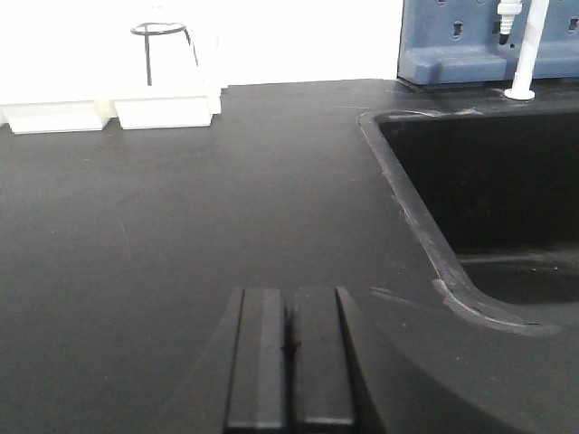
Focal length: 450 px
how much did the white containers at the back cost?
Can't tell from a photo.
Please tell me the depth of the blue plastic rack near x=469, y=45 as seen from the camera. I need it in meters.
0.85 m
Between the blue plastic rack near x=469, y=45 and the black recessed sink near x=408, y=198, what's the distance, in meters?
0.52 m
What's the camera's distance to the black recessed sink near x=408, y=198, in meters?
0.48 m
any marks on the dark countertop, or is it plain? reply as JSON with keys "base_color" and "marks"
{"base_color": "black", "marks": "light scratches and small pale specks"}
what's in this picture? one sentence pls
A wrist-camera view of a black countertop with a recessed basin on the right, white containers at the back left, a blue panel at the back right, and dark gripper fingers at the bottom.
